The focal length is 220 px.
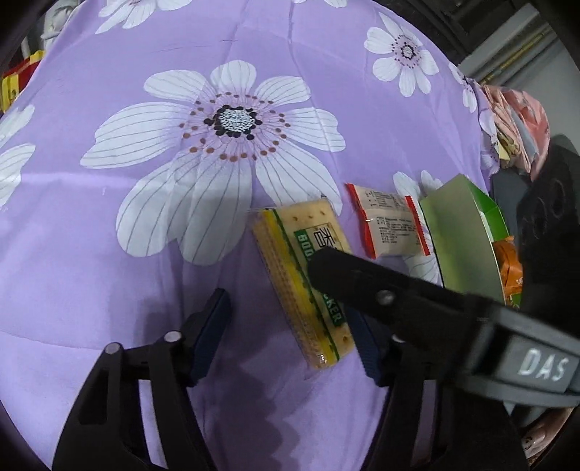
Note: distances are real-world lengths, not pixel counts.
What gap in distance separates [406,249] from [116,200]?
0.752ft

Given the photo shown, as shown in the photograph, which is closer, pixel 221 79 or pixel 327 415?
pixel 327 415

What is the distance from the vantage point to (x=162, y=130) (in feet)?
0.44

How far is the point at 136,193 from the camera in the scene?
0.11 metres

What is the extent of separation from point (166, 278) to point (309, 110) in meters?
0.22

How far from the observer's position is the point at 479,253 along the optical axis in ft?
0.53

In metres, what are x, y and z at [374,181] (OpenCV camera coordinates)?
(0.087, -0.058, 0.215)

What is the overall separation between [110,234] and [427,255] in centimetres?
26.6

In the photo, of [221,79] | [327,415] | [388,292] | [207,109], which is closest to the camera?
[388,292]

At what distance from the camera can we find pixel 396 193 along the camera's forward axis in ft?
0.74

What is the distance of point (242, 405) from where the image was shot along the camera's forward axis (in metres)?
0.09

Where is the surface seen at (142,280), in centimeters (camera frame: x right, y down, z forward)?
(-7.9, 2.3, 9.8)

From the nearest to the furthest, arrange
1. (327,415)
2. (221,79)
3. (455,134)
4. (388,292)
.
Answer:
(388,292) → (327,415) → (221,79) → (455,134)

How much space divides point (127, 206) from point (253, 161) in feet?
0.32

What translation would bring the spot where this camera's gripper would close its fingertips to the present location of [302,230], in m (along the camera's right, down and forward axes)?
(0.007, -0.039, 0.003)

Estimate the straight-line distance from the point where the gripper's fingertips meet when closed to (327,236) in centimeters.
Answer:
4.4

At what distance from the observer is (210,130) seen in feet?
0.50

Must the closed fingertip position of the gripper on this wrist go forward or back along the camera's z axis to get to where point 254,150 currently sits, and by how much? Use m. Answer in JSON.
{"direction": "forward", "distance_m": 0.034}

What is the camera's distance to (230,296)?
0.378ft

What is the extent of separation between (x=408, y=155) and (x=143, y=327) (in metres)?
0.36

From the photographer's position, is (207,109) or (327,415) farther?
(207,109)

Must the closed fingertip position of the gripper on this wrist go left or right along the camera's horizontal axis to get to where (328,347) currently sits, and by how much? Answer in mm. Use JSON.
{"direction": "right", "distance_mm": 21}

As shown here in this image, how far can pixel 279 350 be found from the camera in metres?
0.11

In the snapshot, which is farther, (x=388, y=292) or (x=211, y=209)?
(x=211, y=209)

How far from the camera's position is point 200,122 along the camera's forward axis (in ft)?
0.50

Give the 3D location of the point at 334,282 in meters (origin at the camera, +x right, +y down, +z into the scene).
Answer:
(0.016, 0.016, 0.080)

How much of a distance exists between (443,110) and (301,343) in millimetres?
631
